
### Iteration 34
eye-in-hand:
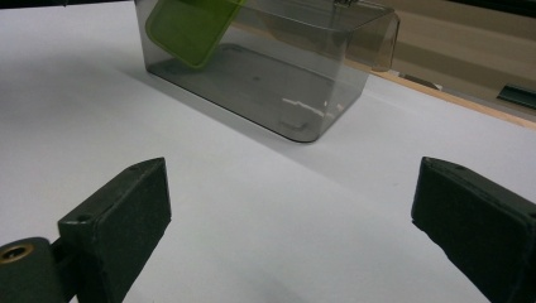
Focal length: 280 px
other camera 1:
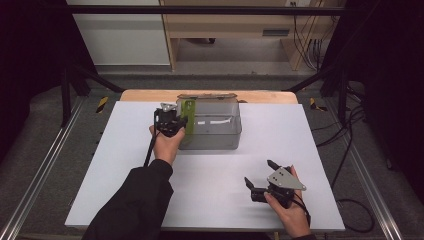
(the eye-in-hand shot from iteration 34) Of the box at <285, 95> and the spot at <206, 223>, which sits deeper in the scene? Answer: the box at <285, 95>

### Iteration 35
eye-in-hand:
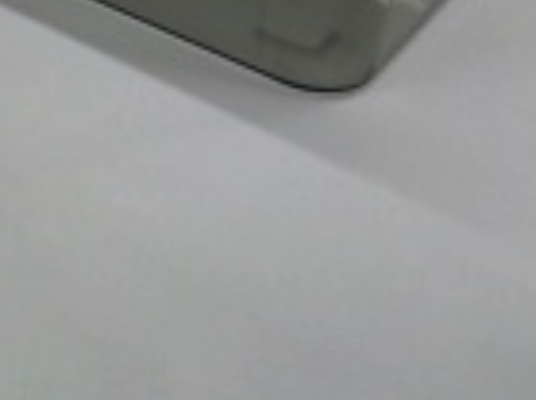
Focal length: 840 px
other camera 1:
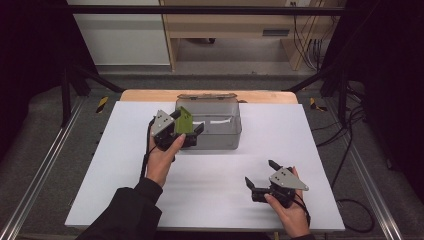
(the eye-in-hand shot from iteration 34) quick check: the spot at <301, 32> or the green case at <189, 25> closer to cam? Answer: the spot at <301, 32>
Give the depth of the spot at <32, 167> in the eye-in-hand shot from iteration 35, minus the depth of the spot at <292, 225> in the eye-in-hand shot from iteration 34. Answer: 3.5cm
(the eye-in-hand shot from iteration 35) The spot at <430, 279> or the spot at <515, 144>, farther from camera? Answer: the spot at <515, 144>
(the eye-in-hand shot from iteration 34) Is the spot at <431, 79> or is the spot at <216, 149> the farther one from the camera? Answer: the spot at <431, 79>
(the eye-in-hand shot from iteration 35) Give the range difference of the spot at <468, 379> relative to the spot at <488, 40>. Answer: -10.2cm
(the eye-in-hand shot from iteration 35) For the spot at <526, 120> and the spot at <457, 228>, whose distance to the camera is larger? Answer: the spot at <526, 120>
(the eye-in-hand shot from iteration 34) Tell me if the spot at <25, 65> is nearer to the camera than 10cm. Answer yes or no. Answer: no
